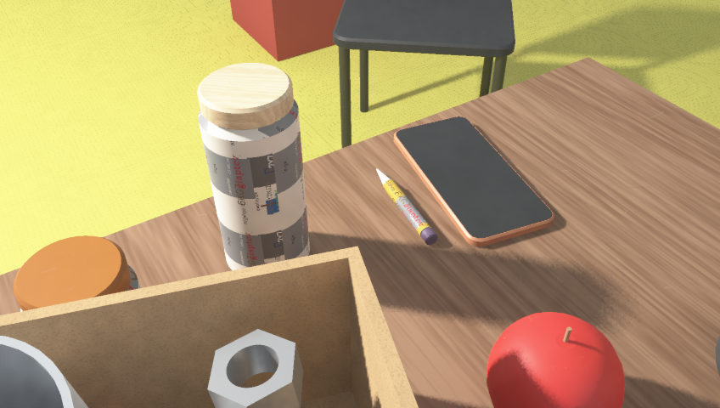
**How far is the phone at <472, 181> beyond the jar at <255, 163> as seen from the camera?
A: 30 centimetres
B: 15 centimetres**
B: 15 centimetres

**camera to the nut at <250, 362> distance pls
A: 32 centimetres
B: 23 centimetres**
A: 32 centimetres

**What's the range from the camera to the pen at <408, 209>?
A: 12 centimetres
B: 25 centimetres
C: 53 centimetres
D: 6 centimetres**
C: 53 centimetres

